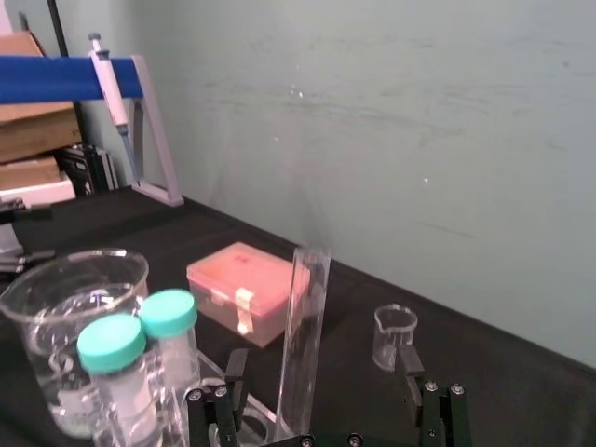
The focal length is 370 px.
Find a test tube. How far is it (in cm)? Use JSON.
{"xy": [311, 261], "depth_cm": 17.4}
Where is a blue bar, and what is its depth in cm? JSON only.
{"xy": [30, 79], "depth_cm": 54.7}
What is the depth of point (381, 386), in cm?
33.2
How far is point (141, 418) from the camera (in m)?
0.225
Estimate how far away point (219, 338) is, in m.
0.388
